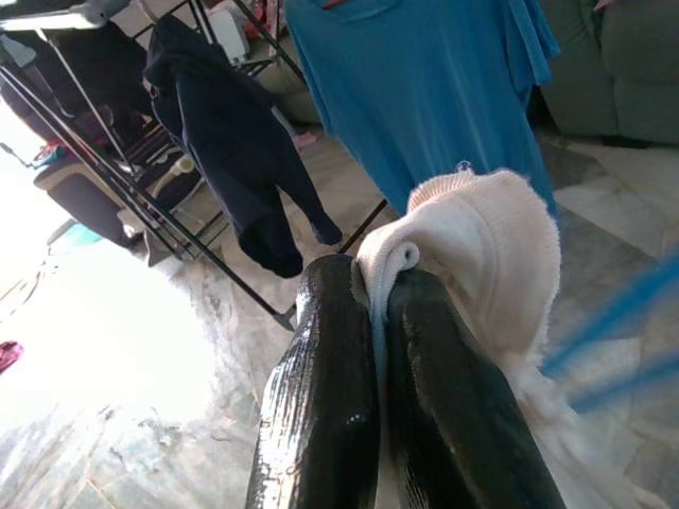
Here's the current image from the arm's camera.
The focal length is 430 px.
<question>Please tell me the depth of pixel (327, 309) as seen from the camera. In centimetres, please. Tell me briefly.</question>
<answer>6.9 cm.</answer>
<question>How far into the scene is pixel (476, 263), counting from the camera (centimetres)? Tell me briefly.</question>
<answer>9.7 cm.</answer>
<question>Please tell me whether pixel (96, 403) or pixel (503, 239) is farther from the camera. Tell me briefly.</question>
<answer>Pixel (96, 403) is the more distant one.</answer>
<question>I'd like to know the distance between pixel (144, 474) and pixel (96, 403). In centimetres, please. Tell me briefly.</question>
<answer>That's roughly 39.4 cm.</answer>
<question>What's the distance from my viewpoint to pixel (212, 402) (centimetres)? Tell me briefly.</question>
<answer>Depth: 110.7 cm.</answer>
<question>From the camera, how far is pixel (342, 266) (centimetres)? Tell me briefly.</question>
<answer>It's about 8.2 cm away.</answer>
<question>Pixel (476, 263) to pixel (212, 402), how far (centimetres)? Tell me briefly.</question>
<answer>114.1 cm or so.</answer>
<question>What distance separates pixel (144, 474) from the camera (centimetres)? Tell me briefly.</question>
<answer>103.8 cm, roughly.</answer>
